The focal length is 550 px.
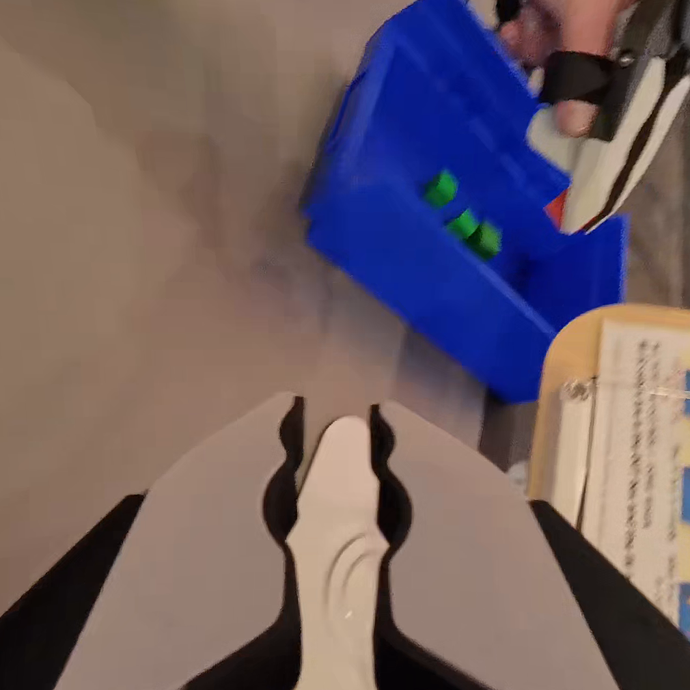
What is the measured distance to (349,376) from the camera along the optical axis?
421 mm

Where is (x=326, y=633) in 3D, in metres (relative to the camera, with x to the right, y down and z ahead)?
(-0.012, 0.191, 0.333)

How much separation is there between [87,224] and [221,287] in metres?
0.09

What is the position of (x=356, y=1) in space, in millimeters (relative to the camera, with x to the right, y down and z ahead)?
(11, -303, 566)

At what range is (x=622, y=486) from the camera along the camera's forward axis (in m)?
0.26

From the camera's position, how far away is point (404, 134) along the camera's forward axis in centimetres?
55.3

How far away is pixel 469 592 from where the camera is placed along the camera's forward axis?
0.07m

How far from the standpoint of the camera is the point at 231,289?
37.6 centimetres

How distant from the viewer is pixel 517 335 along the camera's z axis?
443 mm

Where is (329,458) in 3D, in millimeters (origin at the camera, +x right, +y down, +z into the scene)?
(-10, 84, 380)

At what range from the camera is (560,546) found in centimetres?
8.2

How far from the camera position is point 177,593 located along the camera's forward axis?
7.2 cm

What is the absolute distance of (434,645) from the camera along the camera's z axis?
65 millimetres
